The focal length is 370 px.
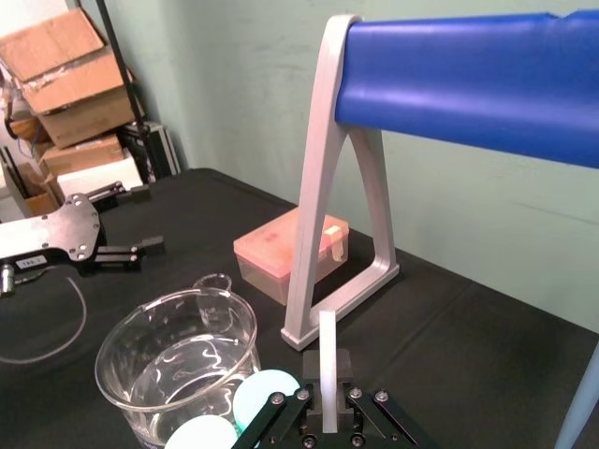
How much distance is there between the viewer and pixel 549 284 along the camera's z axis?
63.1 centimetres

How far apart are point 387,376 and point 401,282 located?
0.431ft

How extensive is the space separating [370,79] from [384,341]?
238 mm

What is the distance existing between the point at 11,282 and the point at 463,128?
366mm

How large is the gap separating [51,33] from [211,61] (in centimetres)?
77.5

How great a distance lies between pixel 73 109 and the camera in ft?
4.951

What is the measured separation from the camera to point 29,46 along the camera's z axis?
139.2cm

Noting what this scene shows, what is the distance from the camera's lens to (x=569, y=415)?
0.186m

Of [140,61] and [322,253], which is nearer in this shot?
[322,253]

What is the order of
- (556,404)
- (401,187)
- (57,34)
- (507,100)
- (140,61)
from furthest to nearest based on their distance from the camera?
(140,61), (57,34), (401,187), (556,404), (507,100)

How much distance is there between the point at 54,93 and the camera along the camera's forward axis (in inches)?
56.28

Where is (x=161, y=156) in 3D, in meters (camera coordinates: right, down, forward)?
(-0.613, -0.319, 1.588)

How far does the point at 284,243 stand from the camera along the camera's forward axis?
42.2cm

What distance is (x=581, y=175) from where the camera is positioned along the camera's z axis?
1.724 ft

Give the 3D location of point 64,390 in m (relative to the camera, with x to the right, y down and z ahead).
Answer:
(-0.222, 0.149, 0.339)

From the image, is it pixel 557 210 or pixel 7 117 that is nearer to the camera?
pixel 557 210

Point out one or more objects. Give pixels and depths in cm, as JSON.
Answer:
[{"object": "rod", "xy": [328, 347], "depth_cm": 15.7}]

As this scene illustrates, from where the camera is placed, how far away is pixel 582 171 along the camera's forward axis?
0.523 metres
